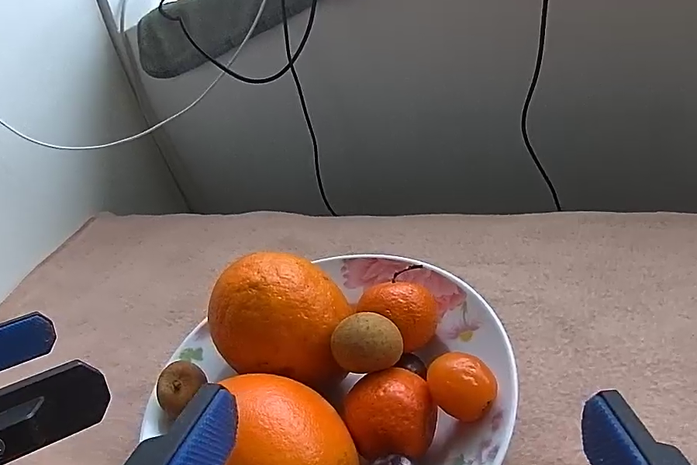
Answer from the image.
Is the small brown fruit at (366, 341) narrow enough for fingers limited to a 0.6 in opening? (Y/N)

N.

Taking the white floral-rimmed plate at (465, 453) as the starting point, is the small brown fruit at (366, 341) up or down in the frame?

up

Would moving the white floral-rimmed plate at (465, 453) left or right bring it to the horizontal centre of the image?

left

